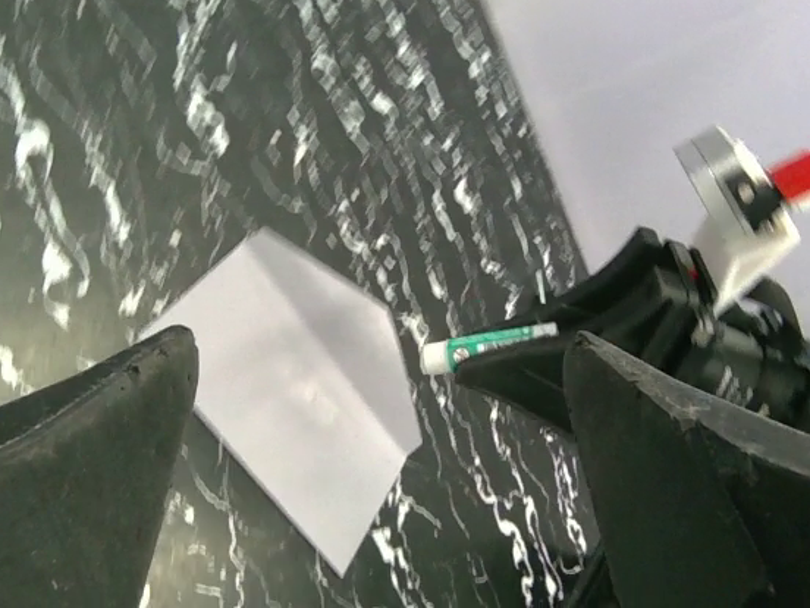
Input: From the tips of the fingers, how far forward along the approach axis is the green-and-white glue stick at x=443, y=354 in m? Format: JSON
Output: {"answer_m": 0.103}
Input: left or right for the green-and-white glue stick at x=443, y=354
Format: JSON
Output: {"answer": "right"}
